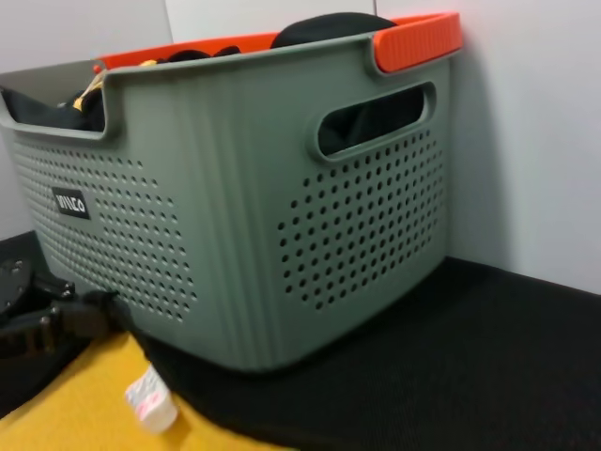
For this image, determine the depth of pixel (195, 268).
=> 357 mm
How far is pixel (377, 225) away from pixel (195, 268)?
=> 136 mm
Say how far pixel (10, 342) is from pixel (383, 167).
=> 285 mm
